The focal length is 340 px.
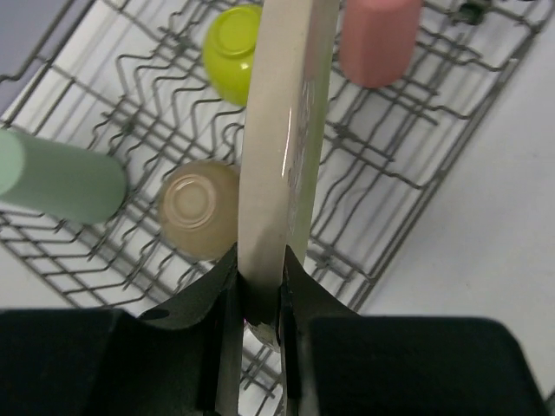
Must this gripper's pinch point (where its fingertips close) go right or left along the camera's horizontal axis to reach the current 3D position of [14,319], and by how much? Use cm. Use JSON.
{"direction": "left", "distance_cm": 2.1}

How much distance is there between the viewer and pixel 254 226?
0.093 metres

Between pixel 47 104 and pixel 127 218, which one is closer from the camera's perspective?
pixel 127 218

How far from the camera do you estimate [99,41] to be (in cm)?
44.8

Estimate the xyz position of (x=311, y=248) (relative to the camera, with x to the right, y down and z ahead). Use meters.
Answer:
(0.038, 0.041, 0.363)

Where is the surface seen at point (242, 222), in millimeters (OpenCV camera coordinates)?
(-9, 3, 93)

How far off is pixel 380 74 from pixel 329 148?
0.090 meters

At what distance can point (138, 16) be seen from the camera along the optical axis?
1.449 feet

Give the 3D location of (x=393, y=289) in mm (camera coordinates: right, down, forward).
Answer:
(119, 81, 345)

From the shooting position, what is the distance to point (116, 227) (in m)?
0.407

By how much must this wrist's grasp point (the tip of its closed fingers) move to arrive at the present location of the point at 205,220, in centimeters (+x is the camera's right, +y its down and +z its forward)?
(-6.0, -0.8, 17.0)

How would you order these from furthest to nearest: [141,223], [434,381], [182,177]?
[141,223] → [182,177] → [434,381]

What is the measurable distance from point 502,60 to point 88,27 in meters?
0.509

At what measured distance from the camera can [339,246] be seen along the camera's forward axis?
360 millimetres

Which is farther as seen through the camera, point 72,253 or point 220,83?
point 72,253

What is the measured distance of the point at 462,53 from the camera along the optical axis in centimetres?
36.1

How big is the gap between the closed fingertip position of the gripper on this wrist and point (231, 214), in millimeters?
184

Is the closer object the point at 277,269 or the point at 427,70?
the point at 277,269

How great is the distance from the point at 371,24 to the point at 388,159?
134mm

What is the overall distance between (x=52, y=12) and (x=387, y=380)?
56.8 centimetres

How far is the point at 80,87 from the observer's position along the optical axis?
0.443 meters

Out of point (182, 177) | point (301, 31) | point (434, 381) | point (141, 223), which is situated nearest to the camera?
point (434, 381)

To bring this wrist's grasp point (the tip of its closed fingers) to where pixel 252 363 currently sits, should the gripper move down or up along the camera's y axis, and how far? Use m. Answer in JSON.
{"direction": "down", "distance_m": 0.145}

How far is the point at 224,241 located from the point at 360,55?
0.222 metres

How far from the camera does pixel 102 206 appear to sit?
380 millimetres

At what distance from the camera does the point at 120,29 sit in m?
0.445

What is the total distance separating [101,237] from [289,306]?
0.391 metres
